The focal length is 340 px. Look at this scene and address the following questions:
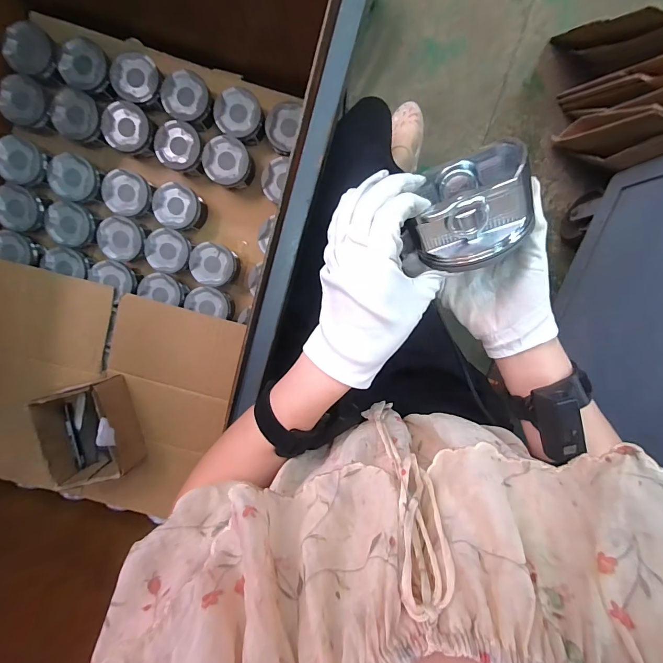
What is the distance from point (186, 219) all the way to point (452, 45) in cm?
88.8

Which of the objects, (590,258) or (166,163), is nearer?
(166,163)

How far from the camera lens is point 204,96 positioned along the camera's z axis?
0.686 m

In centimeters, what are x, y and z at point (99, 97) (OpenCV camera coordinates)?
(-48.8, -49.2, 71.9)

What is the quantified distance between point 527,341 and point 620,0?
129.0 cm

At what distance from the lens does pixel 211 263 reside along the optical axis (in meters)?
0.735

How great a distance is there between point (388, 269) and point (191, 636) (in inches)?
9.26

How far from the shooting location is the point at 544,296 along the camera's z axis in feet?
0.991

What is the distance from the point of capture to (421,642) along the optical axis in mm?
163

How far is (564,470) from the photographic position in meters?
0.245

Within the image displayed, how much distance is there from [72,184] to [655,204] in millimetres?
1193

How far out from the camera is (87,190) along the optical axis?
71.6 cm

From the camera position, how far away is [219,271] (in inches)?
28.80

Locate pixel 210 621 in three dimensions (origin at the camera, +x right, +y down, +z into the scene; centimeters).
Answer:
(-6.0, 14.6, 17.2)

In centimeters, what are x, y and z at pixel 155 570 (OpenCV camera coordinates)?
(-12.6, 17.2, 24.6)

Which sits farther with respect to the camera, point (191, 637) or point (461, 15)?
point (461, 15)

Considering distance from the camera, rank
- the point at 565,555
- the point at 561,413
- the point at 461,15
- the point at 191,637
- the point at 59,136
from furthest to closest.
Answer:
the point at 461,15
the point at 59,136
the point at 561,413
the point at 565,555
the point at 191,637

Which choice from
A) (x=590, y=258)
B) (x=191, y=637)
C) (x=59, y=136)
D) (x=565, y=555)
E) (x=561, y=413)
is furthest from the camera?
(x=590, y=258)

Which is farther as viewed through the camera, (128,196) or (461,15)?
(461,15)

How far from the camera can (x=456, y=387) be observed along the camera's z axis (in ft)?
1.496

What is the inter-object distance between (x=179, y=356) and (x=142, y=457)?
245mm

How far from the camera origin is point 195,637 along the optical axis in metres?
0.169

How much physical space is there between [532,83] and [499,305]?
3.335 ft
